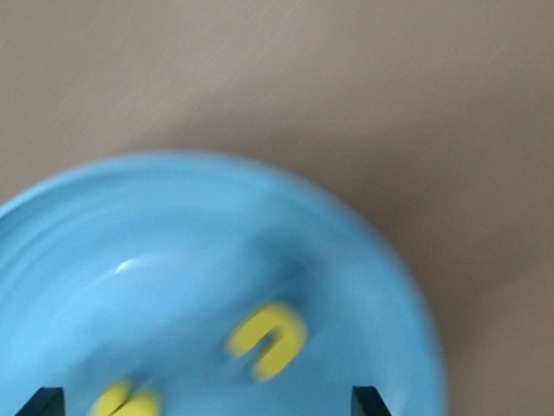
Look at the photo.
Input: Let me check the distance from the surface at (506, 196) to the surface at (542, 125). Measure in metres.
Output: Around 0.030 m
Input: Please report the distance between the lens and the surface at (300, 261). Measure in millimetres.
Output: Around 186 mm
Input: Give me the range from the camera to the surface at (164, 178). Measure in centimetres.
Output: Around 16.8 cm
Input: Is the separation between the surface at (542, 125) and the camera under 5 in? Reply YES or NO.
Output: NO
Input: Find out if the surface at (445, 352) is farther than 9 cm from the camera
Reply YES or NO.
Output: YES
